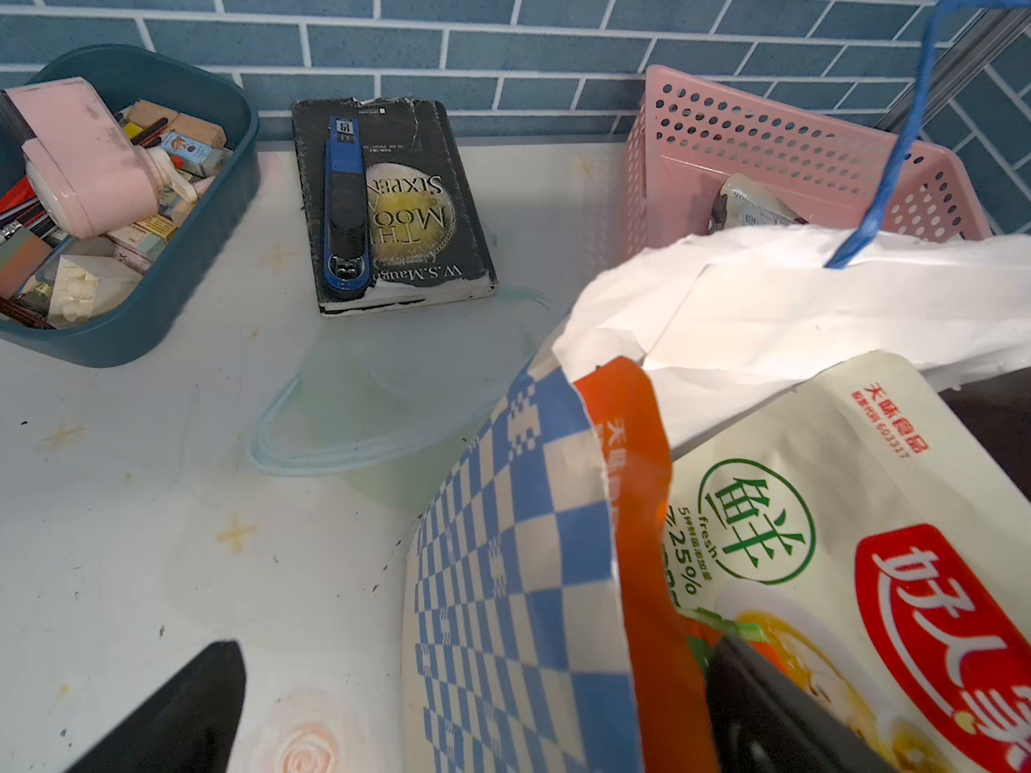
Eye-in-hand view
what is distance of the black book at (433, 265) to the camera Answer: That's 41 centimetres.
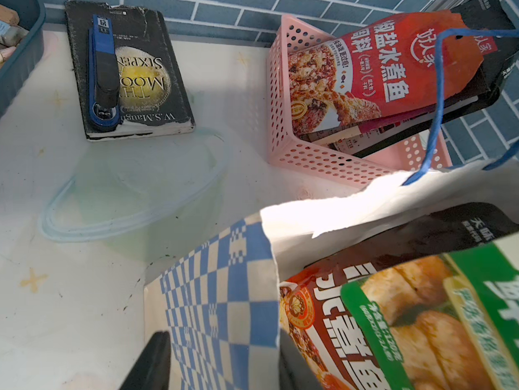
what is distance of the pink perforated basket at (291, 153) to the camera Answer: That's 44 centimetres.
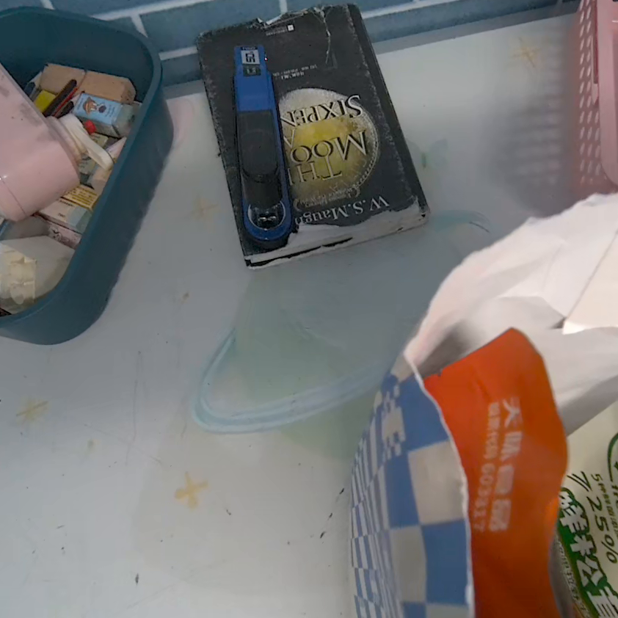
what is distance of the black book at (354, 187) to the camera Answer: That's 39 centimetres.
